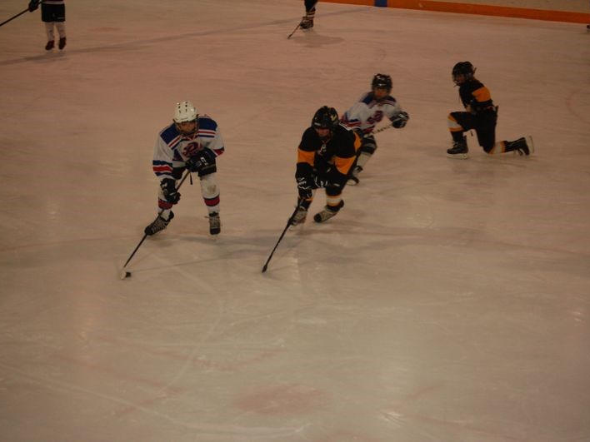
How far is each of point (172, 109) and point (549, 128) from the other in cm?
365

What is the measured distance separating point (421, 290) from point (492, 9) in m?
17.8

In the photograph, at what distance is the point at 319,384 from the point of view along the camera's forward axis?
22.3 feet

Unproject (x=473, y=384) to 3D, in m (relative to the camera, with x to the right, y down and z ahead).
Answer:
(0.79, 0.73, 6.81)

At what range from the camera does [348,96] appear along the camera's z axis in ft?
52.6

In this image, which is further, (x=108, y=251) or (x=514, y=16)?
(x=514, y=16)

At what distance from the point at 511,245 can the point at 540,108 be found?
20.3ft

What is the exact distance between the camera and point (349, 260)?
364 inches

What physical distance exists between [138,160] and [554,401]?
636cm

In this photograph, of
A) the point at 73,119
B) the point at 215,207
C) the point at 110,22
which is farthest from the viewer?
the point at 110,22

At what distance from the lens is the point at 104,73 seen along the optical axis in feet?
57.0

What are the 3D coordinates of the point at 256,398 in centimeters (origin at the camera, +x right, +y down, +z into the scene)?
(-17, 76, 657)

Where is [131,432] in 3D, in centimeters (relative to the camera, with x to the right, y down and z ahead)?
(-65, 84, 612)

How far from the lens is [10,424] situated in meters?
6.18

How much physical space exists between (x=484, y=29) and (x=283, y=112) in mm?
9312

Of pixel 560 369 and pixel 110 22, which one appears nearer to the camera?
pixel 560 369

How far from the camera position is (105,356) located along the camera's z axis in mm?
7124

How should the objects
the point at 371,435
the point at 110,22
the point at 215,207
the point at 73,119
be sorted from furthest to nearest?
the point at 110,22, the point at 73,119, the point at 215,207, the point at 371,435

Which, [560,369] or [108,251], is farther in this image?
[108,251]

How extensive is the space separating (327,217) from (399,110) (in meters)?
1.43

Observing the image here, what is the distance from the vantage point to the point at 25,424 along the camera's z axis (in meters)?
6.18

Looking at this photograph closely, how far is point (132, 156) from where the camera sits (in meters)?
12.6

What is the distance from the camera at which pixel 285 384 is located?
677 centimetres
